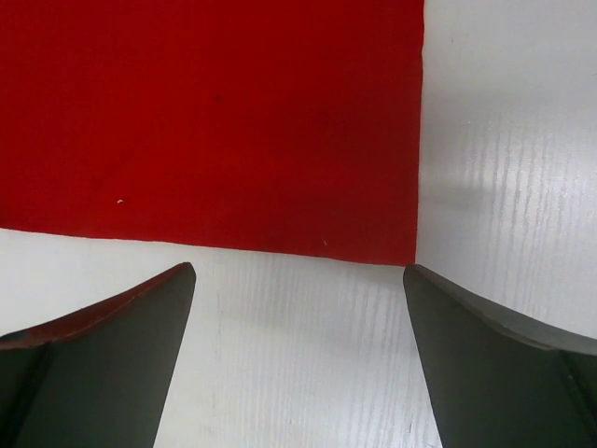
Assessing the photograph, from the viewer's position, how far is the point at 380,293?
19.4cm

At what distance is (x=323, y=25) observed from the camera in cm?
18.2

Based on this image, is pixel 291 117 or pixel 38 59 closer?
pixel 291 117

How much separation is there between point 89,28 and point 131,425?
24.0 centimetres

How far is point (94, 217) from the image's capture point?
0.25m

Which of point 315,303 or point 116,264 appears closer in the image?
point 315,303

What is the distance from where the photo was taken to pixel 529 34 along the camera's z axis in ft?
0.51

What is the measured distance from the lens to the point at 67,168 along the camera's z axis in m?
0.25

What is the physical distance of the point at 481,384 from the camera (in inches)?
3.39

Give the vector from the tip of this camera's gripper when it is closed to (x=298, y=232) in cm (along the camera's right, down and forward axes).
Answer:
(0.1, -1.5, 5.3)

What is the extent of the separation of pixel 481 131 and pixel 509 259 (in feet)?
0.20

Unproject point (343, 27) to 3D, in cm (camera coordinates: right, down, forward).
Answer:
(2.2, -9.9, 17.9)

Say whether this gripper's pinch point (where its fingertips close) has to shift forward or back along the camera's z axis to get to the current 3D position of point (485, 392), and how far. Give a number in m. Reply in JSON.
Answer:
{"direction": "back", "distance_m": 0.065}

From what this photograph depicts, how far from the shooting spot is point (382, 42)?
6.85 inches

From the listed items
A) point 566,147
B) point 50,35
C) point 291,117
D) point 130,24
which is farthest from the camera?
point 50,35

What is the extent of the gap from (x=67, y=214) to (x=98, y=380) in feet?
0.71

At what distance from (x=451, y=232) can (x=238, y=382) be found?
15.9 centimetres

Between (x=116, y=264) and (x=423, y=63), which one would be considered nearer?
(x=423, y=63)

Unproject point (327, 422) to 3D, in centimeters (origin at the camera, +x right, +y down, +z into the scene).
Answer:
(1.7, 11.5, 21.6)

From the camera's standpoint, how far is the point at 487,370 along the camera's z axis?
0.274 ft

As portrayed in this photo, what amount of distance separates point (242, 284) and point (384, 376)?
9.7 centimetres

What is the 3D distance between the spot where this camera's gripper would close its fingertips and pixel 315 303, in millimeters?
64

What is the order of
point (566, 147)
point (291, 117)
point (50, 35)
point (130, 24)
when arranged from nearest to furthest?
point (566, 147) < point (291, 117) < point (130, 24) < point (50, 35)

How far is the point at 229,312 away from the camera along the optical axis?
22.6 cm

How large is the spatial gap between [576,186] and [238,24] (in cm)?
18.4

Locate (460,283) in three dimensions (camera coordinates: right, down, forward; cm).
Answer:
(8.0, 2.7, 18.1)

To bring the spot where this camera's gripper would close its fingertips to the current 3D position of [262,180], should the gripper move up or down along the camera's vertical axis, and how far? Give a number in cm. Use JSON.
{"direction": "up", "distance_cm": 4.5}
